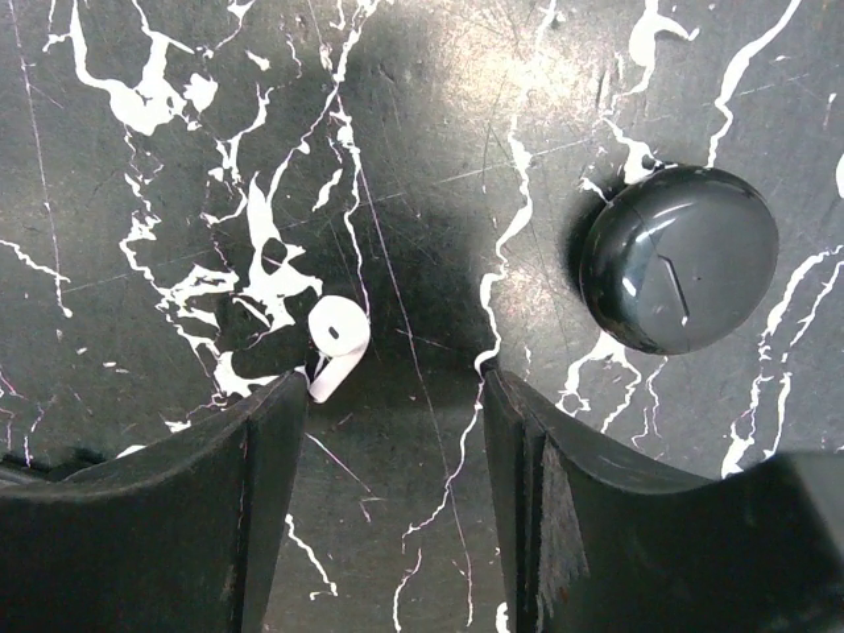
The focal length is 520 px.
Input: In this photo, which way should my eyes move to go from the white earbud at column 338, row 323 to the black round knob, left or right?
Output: right
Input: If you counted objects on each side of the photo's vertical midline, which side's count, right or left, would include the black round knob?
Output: right
